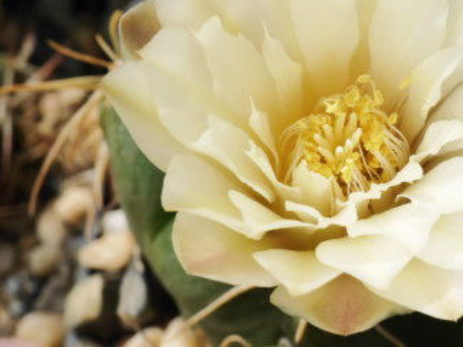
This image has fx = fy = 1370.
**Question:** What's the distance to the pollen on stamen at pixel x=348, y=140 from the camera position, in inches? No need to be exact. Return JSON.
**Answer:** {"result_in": 6}

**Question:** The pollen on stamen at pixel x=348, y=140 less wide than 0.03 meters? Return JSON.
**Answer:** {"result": true}

